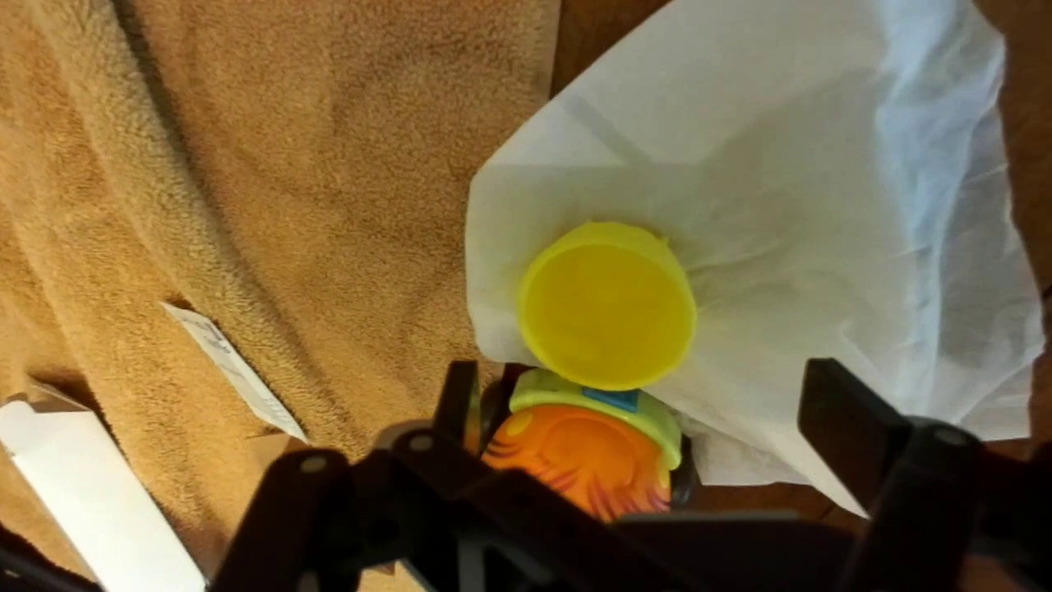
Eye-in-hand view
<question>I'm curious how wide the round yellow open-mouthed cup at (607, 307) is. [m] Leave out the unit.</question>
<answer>0.060</answer>
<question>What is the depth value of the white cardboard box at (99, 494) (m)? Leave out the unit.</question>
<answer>0.347</answer>
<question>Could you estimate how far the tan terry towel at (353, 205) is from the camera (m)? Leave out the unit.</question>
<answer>0.242</answer>
